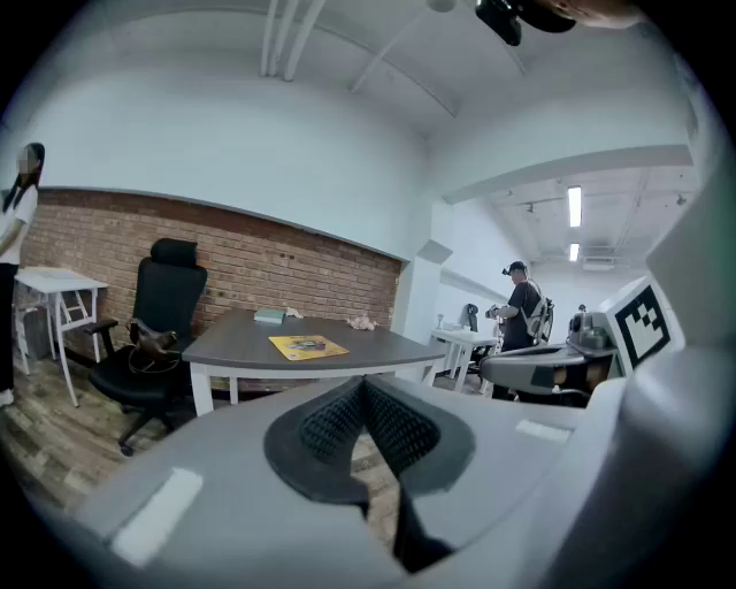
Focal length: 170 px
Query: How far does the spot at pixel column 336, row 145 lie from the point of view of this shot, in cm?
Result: 119.2 cm
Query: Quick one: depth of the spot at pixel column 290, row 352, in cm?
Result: 60.1 cm
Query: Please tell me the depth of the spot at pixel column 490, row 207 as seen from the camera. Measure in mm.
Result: 2752 mm
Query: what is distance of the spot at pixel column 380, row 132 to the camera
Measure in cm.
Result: 140.4 cm
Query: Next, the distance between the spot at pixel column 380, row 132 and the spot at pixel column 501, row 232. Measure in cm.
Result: 326.4 cm
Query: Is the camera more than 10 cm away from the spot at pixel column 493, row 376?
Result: yes
